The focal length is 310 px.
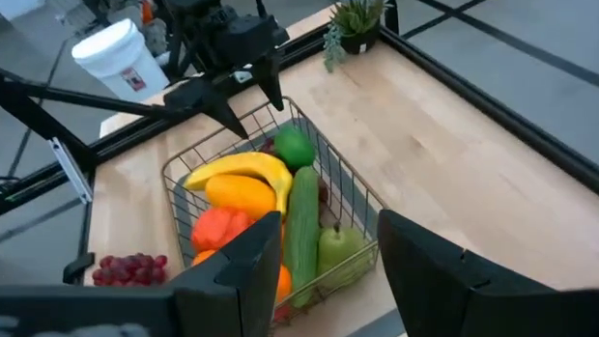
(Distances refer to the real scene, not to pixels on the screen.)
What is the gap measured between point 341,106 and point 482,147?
0.839 ft

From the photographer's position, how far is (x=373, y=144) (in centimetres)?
52.8

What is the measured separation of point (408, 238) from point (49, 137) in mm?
787

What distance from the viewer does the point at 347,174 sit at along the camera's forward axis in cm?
50.7

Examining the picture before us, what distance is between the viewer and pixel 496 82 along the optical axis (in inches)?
63.77

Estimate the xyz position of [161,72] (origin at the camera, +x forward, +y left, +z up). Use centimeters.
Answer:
(233.3, 103.3, 71.8)

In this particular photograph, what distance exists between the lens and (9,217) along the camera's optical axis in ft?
7.09

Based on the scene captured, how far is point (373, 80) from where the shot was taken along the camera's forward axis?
0.63 metres

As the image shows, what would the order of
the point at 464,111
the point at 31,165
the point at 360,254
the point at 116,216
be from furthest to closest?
the point at 31,165, the point at 116,216, the point at 464,111, the point at 360,254

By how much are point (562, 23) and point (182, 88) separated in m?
2.23

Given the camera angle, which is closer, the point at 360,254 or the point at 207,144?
the point at 360,254

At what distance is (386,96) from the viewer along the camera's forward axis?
0.59 meters

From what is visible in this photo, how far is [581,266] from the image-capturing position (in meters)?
0.34

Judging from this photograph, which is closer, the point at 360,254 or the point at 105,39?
the point at 360,254

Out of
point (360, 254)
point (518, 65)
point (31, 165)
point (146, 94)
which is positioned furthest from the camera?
point (31, 165)

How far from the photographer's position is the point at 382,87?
0.61m

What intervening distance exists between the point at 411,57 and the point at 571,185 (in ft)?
1.18

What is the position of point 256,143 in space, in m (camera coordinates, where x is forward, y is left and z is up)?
(0.615, 0.084, 0.049)

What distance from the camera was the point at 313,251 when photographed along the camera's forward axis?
351 mm

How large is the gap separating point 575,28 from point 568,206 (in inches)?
75.85

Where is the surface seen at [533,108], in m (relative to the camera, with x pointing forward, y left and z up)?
(1.459, -1.102, 0.282)

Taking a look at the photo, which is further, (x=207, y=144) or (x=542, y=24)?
(x=542, y=24)

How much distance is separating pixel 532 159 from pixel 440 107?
162 mm
